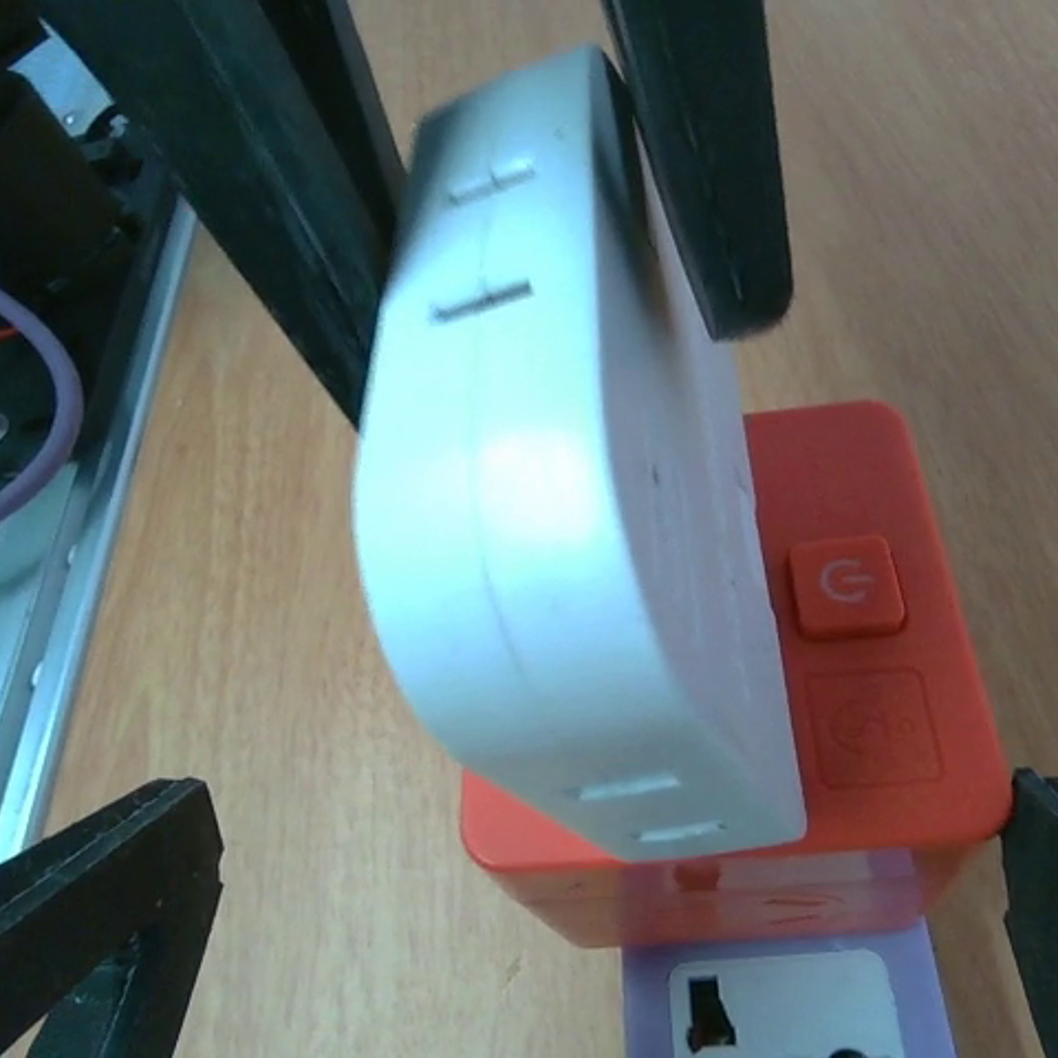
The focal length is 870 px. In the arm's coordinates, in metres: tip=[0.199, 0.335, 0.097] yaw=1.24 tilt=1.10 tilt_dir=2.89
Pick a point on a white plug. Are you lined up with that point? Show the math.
White plug: at (560, 574)
Going straight down, the gripper lands at: (605, 829)
Offset right in the picture ≈ 0.006 m, ignoring height (the point only appears left of the landing spot because of the viewpoint)
Offset up in the picture ≈ -0.004 m
Picture right, in the arm's axes = (cos(yaw), sin(yaw)) = (cos(1.24), sin(1.24)) = (0.325, 0.946)
Picture up, in the arm's axes = (-sin(yaw), cos(yaw)) = (-0.946, 0.325)
Move = offset right · picture right + offset up · picture up = 0.006 · (0.325, 0.946) + (-0.004) · (-0.946, 0.325) = (0.006, 0.004) m
Target = tip + move = (0.199, 0.335) + (0.006, 0.004) = (0.205, 0.339) m
Length of the move = √(0.006² + 0.004²) = 0.007 m
Lined up (within 0.02 m)? 0.007 < 0.02, so yes
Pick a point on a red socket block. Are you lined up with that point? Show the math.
Red socket block: at (873, 706)
Going straight down, the gripper lands at: (605, 829)
Offset right in the picture ≈ 0.030 m
Offset up in the picture ≈ 0.011 m
Picture right, in the arm's axes = (cos(yaw), sin(yaw)) = (cos(1.24), sin(1.24)) = (0.325, 0.946)
Picture up, in the arm's axes = (-sin(yaw), cos(yaw)) = (-0.946, 0.325)
Move = offset right · picture right + offset up · picture up = 0.030 · (0.325, 0.946) + 0.011 · (-0.946, 0.325) = (-0.001, 0.032) m
Target = tip + move = (0.199, 0.335) + (-0.001, 0.032) = (0.198, 0.367) m
Length of the move = √((-0.001)² + 0.032²) = 0.032 m
Lined up (within 0.02 m)? 0.032 ≥ 0.02, so no
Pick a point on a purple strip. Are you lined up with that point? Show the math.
Purple strip: at (783, 1001)
Going straight down, the gripper lands at: (605, 829)
Offset right in the picture ≈ 0.019 m
Offset up in the picture ≈ -0.009 m
Picture right, in the arm's axes = (cos(yaw), sin(yaw)) = (cos(1.24), sin(1.24)) = (0.325, 0.946)
Picture up, in the arm's axes = (-sin(yaw), cos(yaw)) = (-0.946, 0.325)
Move = offset right · picture right + offset up · picture up = 0.019 · (0.325, 0.946) + (-0.009) · (-0.946, 0.325) = (0.015, 0.015) m
Target = tip + move = (0.199, 0.335) + (0.015, 0.015) = (0.214, 0.350) m
Length of the move = √(0.015² + 0.015²) = 0.021 m
Lined up (within 0.02 m)? 0.021 ≥ 0.02, so no
